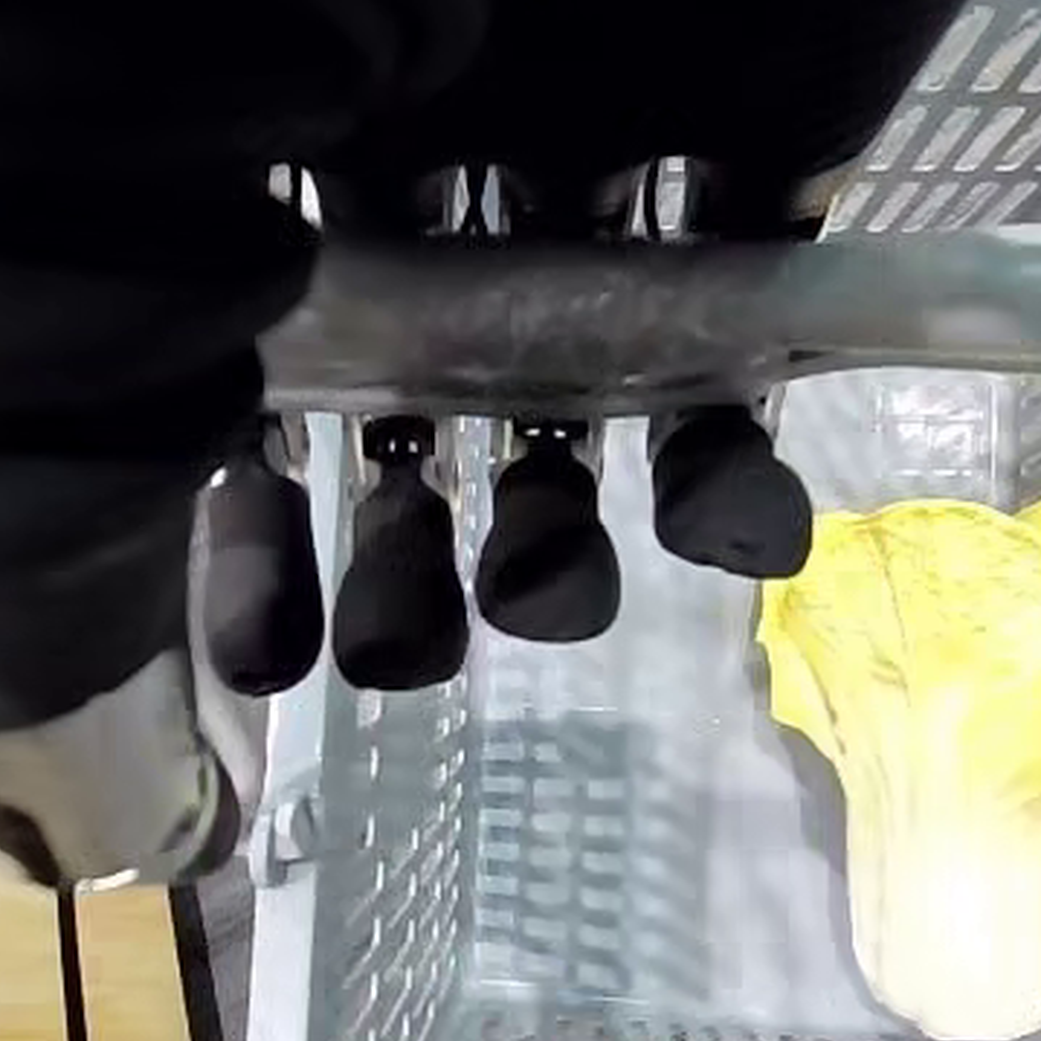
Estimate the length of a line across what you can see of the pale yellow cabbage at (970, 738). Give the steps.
True size ≈ 17.0 cm
Opposite edges: (948, 502), (999, 1039)
Size in the image = √((999 − 948)² + (1039 − 502)²) = 539 px
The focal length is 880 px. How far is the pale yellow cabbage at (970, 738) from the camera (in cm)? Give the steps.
Depth = focal length × true size / size in the image = 880 × 17.0 / 539 = 27.8 cm
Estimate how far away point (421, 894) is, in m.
0.274
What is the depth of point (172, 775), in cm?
8.1
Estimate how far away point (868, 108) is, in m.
0.079
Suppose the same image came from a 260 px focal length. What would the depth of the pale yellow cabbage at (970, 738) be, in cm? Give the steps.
Depth = focal length × true size / size in the image = 260 × 17.0 / 539 = 8.2 cm
